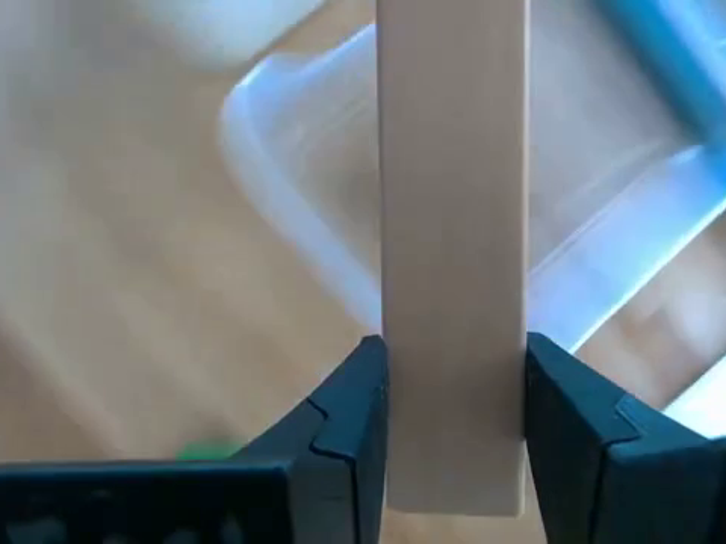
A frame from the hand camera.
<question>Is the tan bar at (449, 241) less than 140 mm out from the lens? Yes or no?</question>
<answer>yes</answer>
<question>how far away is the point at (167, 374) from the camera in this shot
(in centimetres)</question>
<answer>23.1 cm</answer>
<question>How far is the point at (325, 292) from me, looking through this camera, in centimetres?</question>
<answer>23.7 cm</answer>
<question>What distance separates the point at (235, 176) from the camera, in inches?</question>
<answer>9.3 in</answer>
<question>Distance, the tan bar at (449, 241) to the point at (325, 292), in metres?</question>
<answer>0.149 m</answer>
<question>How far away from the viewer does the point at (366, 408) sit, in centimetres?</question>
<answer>7.3 cm</answer>
